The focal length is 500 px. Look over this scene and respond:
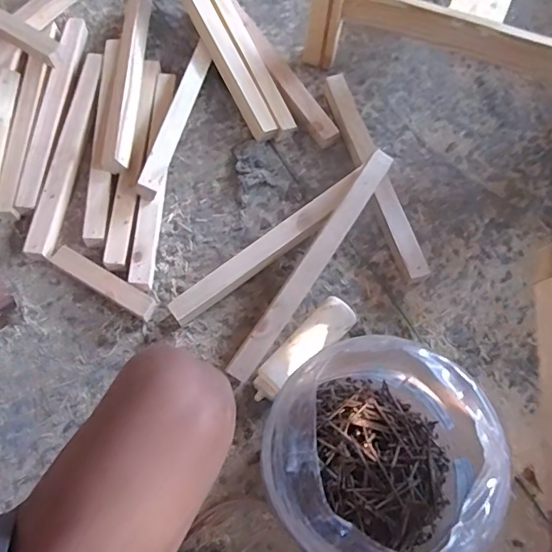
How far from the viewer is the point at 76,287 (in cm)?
83.3

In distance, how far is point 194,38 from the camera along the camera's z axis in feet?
3.34

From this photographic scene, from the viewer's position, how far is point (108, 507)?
35.1 cm

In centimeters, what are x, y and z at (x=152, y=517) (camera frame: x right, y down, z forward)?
(-9.3, 18.1, 36.0)

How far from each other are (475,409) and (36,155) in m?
0.82

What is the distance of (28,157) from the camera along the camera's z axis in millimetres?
891

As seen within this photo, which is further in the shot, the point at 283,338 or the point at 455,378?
the point at 283,338

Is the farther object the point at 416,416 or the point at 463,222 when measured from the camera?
the point at 463,222

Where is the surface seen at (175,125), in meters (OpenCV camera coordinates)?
(-0.182, -0.267, 0.903)

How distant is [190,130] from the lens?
0.97 meters

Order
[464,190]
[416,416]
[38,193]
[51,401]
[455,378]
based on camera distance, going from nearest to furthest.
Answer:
[455,378]
[416,416]
[51,401]
[38,193]
[464,190]

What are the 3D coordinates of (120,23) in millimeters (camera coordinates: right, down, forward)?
(-321, -515, 1039)

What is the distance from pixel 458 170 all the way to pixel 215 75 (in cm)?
50.8

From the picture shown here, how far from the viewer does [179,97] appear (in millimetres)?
923

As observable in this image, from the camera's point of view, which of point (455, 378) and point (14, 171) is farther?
point (14, 171)

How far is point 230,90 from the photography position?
100.6cm

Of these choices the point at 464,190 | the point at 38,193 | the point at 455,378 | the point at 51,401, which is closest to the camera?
the point at 455,378

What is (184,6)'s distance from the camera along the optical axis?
1079 mm

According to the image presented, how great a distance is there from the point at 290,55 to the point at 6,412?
868mm

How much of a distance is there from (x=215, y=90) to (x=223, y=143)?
0.411 ft

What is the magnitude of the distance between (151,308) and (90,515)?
48.0cm

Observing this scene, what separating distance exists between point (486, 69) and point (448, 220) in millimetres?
364

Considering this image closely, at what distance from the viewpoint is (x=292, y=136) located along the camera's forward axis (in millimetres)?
971
